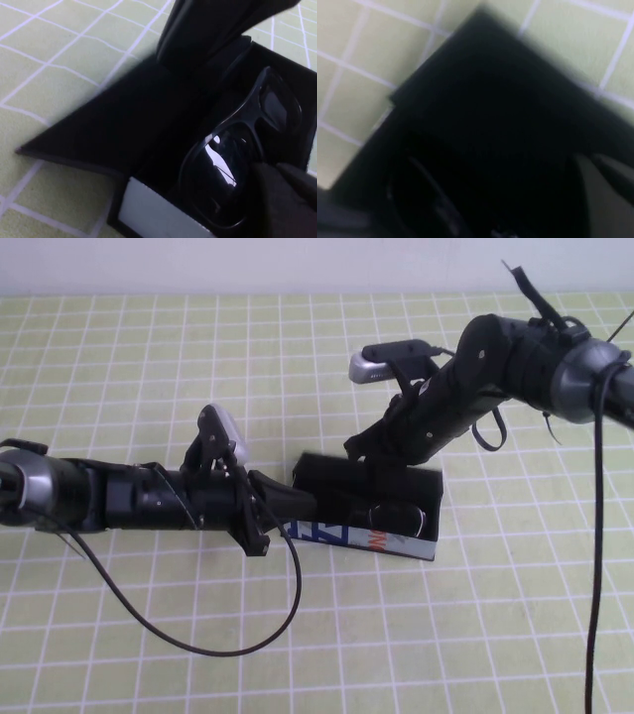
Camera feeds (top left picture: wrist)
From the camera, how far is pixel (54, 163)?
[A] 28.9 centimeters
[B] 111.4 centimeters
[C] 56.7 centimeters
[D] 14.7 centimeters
D
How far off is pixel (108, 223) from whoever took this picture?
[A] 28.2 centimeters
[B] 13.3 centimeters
B
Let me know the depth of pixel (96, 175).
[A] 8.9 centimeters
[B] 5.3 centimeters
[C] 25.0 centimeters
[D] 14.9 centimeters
D
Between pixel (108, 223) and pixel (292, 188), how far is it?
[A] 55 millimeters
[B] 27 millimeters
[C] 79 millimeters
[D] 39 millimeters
C
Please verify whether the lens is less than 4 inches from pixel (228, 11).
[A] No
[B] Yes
A
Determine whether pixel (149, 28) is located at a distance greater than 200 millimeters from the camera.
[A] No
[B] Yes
B
